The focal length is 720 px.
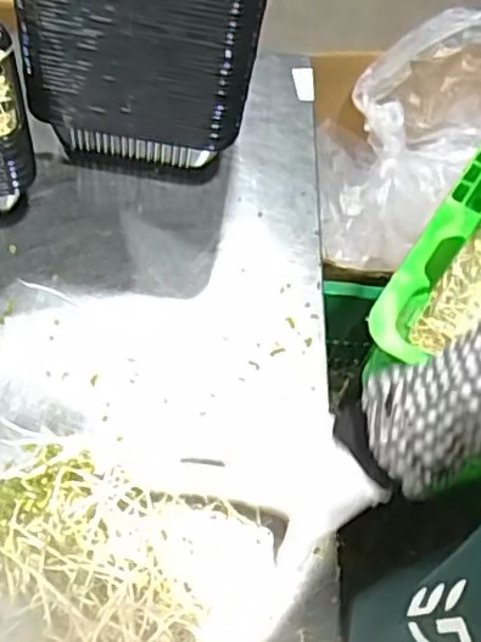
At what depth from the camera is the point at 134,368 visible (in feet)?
1.96

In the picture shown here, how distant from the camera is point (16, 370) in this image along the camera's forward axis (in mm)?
578

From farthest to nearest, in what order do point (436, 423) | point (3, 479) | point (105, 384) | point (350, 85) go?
point (350, 85) > point (105, 384) > point (3, 479) > point (436, 423)

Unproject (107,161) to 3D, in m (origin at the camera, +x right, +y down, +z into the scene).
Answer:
(-0.128, -0.151, 0.696)

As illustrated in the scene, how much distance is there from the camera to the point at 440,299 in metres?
0.73

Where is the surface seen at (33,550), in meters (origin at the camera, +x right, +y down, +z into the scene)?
(-0.150, 0.166, 0.494)

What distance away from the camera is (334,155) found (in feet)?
3.97

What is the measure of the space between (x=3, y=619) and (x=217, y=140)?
421 millimetres

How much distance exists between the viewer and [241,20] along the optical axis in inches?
21.30

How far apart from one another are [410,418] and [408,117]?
1007 millimetres

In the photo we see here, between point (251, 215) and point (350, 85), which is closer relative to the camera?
point (251, 215)

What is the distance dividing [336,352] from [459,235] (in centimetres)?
47.0

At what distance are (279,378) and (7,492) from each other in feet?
0.80

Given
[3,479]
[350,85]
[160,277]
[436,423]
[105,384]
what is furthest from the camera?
[350,85]

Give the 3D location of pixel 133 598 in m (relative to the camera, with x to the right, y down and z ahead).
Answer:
(-0.074, 0.193, 0.476)

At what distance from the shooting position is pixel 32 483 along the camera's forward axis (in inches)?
20.66

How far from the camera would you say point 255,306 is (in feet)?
2.12

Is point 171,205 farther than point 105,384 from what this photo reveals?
Yes

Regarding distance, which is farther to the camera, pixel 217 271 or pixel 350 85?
pixel 350 85

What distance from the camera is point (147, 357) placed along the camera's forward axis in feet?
1.98

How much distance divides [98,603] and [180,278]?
297 millimetres

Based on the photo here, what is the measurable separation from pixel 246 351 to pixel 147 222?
0.16 meters

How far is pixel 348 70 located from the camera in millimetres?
1330
